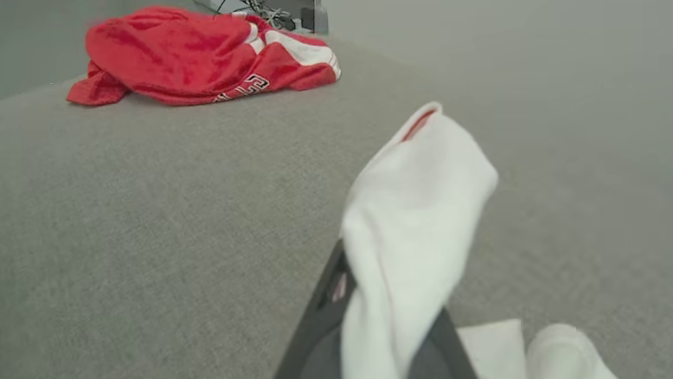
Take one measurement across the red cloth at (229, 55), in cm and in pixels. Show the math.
Actual span ≈ 21.1 cm
Edges: (89, 55), (334, 55)
Span in the image = 334 - 89 = 245 px
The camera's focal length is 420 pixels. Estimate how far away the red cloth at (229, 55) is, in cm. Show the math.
Depth = focal length * actual span / span in the image = 420 * 21.1 / 245 = 36.2 cm
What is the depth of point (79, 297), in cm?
20.8
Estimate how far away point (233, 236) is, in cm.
23.7
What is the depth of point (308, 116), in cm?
34.5
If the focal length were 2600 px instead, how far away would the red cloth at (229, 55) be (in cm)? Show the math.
Depth = focal length * actual span / span in the image = 2600 * 21.1 / 245 = 223.9 cm
